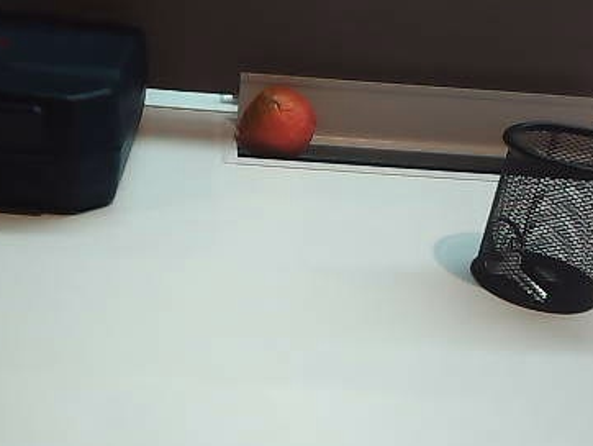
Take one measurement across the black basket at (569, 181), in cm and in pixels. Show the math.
Actual span ≈ 12.3 cm
Opposite edges: (540, 309), (586, 129)
Apparent span = √((586 - 540)² + (309 - 129)²) = 186 px
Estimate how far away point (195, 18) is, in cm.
73.8
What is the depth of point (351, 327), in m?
0.442
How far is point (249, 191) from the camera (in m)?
0.613
